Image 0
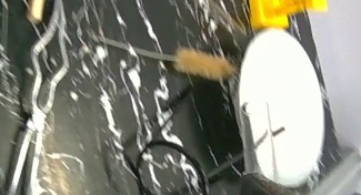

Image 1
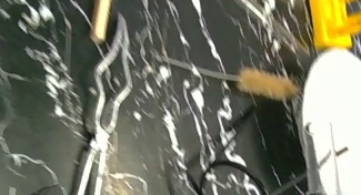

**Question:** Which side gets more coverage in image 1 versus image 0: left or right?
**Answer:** left

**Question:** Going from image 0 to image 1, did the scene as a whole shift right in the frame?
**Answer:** yes

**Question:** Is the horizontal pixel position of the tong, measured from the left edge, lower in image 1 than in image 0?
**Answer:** no

